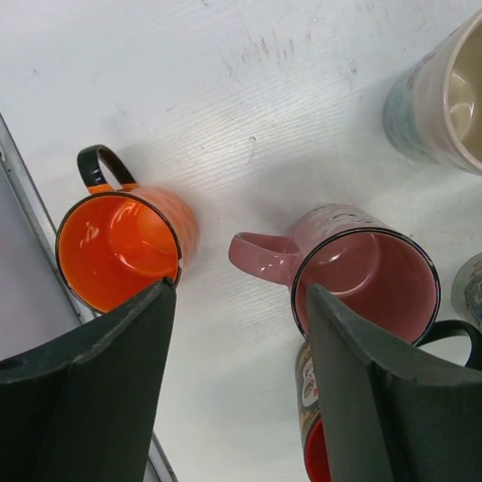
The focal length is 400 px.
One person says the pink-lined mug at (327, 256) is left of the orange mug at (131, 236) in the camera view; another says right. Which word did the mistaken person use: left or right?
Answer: left
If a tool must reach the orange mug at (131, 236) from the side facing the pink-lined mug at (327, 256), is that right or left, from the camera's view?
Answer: right
